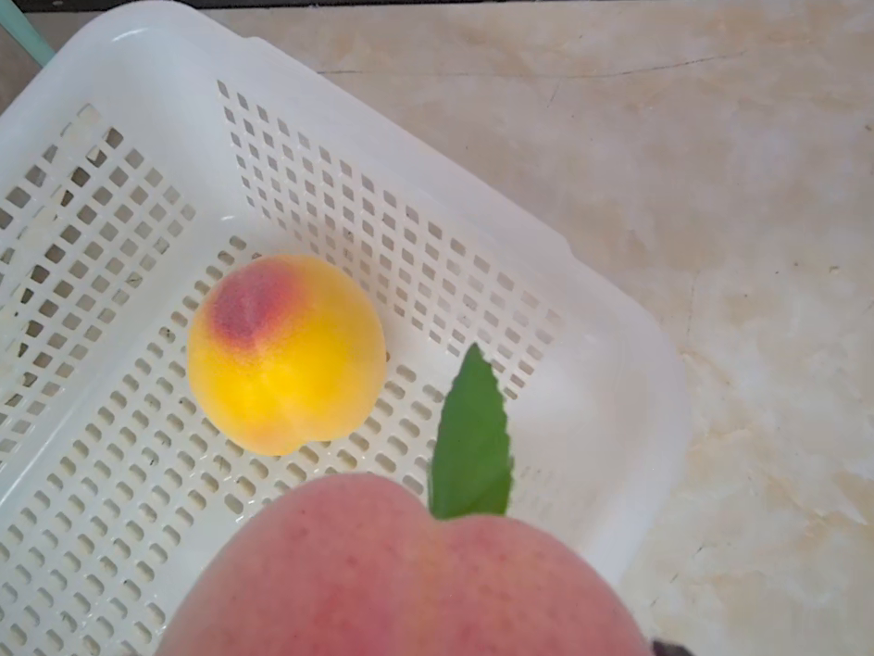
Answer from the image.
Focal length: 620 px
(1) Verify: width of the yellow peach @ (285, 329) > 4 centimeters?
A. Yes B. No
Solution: A.
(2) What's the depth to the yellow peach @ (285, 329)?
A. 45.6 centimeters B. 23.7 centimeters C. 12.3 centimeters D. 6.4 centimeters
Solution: B.
